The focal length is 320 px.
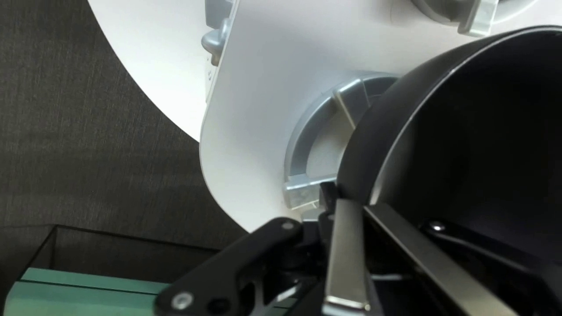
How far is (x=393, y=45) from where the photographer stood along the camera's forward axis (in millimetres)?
213

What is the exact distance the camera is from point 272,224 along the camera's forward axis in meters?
0.12

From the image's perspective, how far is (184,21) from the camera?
570 millimetres

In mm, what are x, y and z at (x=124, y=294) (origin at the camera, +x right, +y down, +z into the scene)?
(-611, 522, 1246)

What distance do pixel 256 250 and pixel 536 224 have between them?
0.624ft

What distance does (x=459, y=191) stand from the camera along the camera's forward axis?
215mm

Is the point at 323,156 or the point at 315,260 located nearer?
the point at 315,260

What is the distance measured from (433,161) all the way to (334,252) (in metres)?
0.14

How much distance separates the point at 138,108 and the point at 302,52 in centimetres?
129.1

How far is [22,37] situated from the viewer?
1161mm

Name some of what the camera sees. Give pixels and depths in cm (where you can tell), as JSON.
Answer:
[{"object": "grey burner ring", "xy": [307, 141]}, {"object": "held black bowl", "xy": [483, 153], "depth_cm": 20.6}]

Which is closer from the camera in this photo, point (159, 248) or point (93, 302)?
point (93, 302)

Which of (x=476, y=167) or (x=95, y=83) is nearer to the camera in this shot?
(x=476, y=167)

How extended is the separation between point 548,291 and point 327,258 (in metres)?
0.06

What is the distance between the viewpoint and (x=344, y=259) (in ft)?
0.30

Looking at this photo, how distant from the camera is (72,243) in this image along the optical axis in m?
1.51

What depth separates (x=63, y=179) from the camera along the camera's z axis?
1.39 metres

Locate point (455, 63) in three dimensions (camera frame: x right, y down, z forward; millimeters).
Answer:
(70, -39, 130)
